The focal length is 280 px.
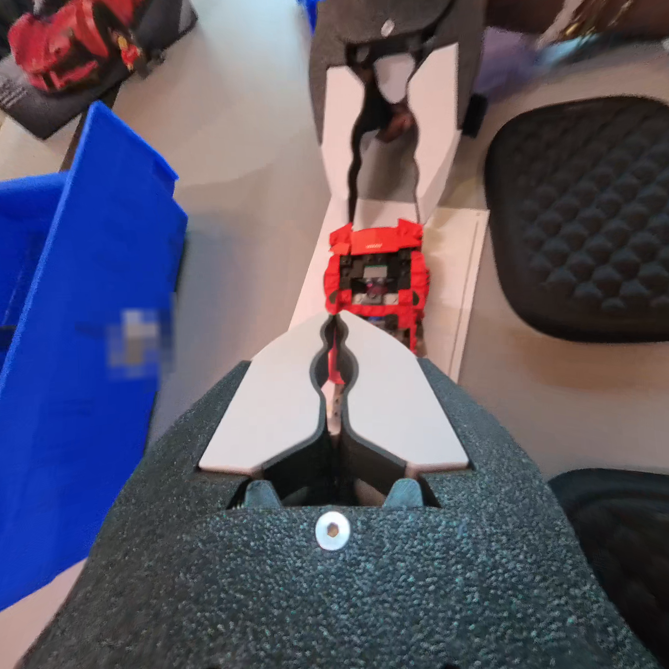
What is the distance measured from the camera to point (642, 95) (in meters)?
0.221

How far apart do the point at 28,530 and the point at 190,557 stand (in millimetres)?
170

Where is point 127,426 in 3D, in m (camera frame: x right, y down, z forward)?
(-0.147, 0.066, 0.201)

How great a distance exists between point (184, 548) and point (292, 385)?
0.149 ft

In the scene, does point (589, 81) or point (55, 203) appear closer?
point (589, 81)

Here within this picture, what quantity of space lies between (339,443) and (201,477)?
138 millimetres

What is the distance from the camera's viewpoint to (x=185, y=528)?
0.176 ft

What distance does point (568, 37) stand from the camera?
0.226 m

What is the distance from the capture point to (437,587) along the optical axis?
0.043m

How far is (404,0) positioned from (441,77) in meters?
0.042

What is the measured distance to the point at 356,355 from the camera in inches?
3.86

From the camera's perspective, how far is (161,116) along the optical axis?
1.097 ft

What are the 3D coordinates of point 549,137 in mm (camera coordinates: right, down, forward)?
(155, -142, 205)

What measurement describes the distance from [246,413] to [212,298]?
0.197 metres

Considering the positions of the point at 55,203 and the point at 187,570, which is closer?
the point at 187,570

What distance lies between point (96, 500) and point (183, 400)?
76mm

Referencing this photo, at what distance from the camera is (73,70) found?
33.7 centimetres

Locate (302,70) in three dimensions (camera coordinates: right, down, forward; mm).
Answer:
(-35, -288, 309)

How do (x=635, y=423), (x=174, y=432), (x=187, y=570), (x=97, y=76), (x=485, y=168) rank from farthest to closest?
(x=97, y=76) → (x=485, y=168) → (x=635, y=423) → (x=174, y=432) → (x=187, y=570)

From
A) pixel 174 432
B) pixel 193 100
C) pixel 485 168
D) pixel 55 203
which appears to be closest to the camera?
pixel 174 432

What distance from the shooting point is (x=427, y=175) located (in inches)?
7.04

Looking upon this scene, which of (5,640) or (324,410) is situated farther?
(5,640)

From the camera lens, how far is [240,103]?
314mm
